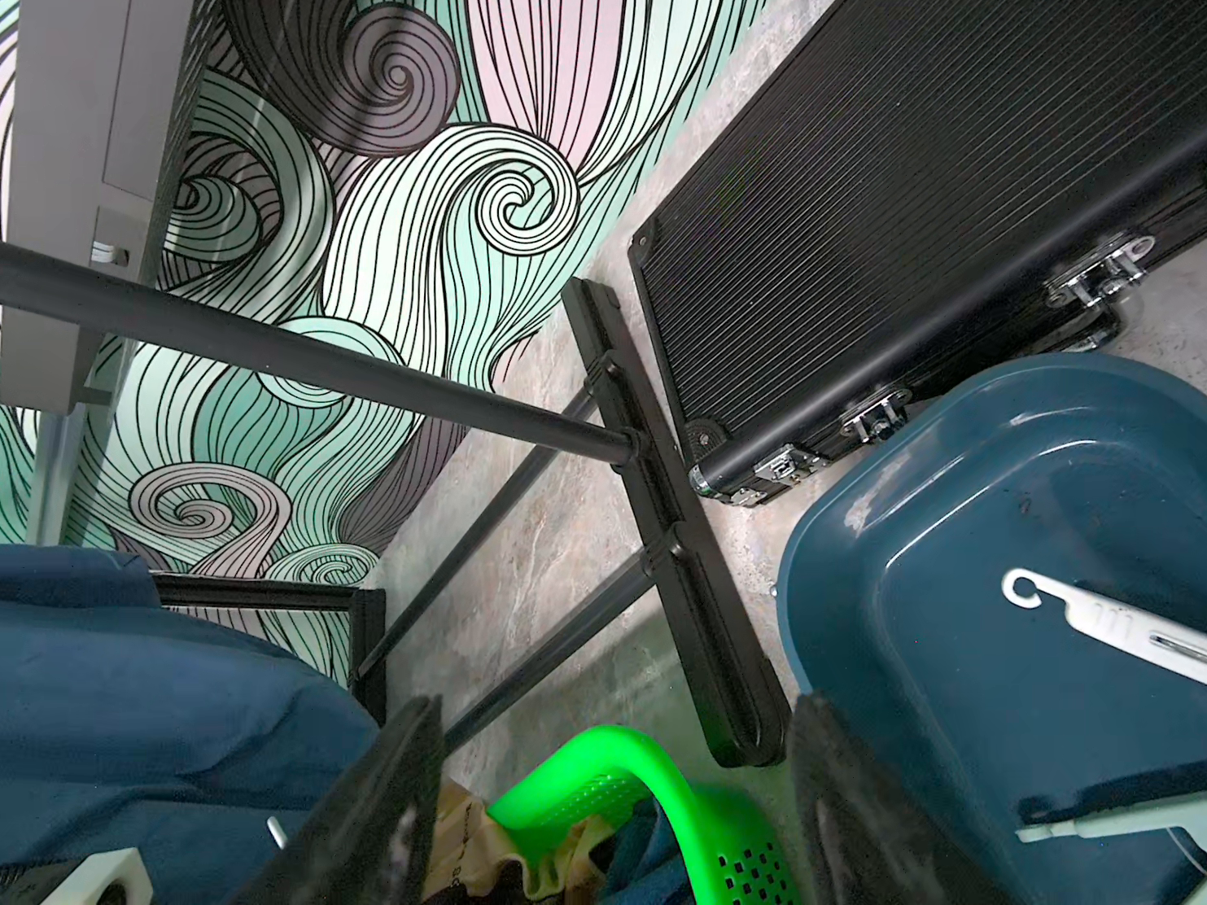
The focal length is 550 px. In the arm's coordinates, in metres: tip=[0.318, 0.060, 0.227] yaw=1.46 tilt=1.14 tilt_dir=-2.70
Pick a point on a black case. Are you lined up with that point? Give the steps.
Black case: at (1042, 99)
Where the gripper would land, going straight down: (1008, 702)
Error right in the picture ≈ 0.081 m
Error up in the picture ≈ 0.205 m
Picture right, in the arm's axes = (cos(yaw), sin(yaw)) = (cos(1.46), sin(1.46)) = (0.111, 0.994)
Picture up, in the arm's axes = (-sin(yaw), cos(yaw)) = (-0.994, 0.111)
Move = error right · picture right + error up · picture up = 0.081 · (0.111, 0.994) + 0.205 · (-0.994, 0.111) = (-0.195, 0.103) m
Target = tip + move = (0.318, 0.060) + (-0.195, 0.103) = (0.123, 0.163) m
Length of the move = √((-0.195)² + 0.103²) = 0.221 m
Lined up (within 0.02 m)? 0.221 ≥ 0.02, so no
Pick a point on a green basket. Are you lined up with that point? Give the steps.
Green basket: at (608, 767)
Where the gripper would land, going straight down: (1008, 702)
Error right in the picture ≈ -0.164 m
Error up in the picture ≈ -0.032 m
Picture right, in the arm's axes = (cos(yaw), sin(yaw)) = (cos(1.46), sin(1.46)) = (0.111, 0.994)
Picture up, in the arm's axes = (-sin(yaw), cos(yaw)) = (-0.994, 0.111)
Move = error right · picture right + error up · picture up = -0.164 · (0.111, 0.994) + (-0.032) · (-0.994, 0.111) = (0.014, -0.167) m
Target = tip + move = (0.318, 0.060) + (0.014, -0.167) = (0.332, -0.107) m
Length of the move = √(0.014² + (-0.167)²) = 0.168 m
Lined up (within 0.02 m)? 0.168 ≥ 0.02, so no
